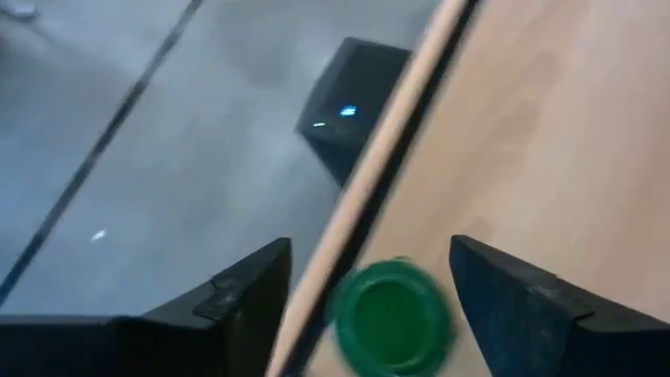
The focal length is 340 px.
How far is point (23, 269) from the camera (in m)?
1.550
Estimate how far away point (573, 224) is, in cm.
21.4
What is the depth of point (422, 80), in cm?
29.7
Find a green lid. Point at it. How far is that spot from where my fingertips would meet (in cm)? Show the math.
Where the fingertips would meet: pixel (368, 250), depth: about 11.0 cm
Green lid: pixel (393, 315), depth: about 12.1 cm
Ahead = object depth - fingertip depth = 12.1 - 11.0 = 1.1 cm
Right of the fingertips: about 1.0 cm
Down from the fingertips: about 2.5 cm
Straight-line distance = sqrt(ahead^2 + right^2 + down^2) = sqrt(1.1^2 + 1.0^2 + 2.5^2) = 2.9 cm
